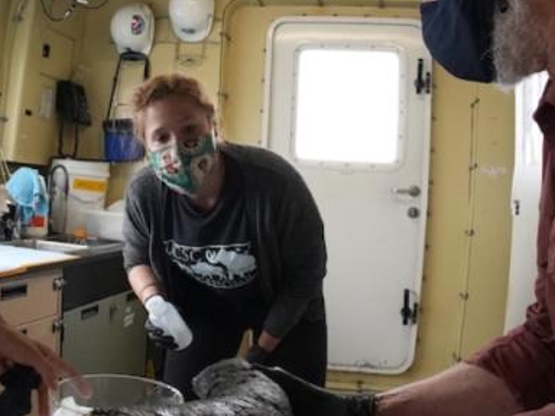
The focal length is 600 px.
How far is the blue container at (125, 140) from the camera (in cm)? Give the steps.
Edges: (122, 118), (122, 163)
Real size: about 30.0 cm
Size in pixels = 163 - 118 = 45 px
Depth = focal length * real size / size in pixels = 600 * 30.0 / 45 = 400.0 cm
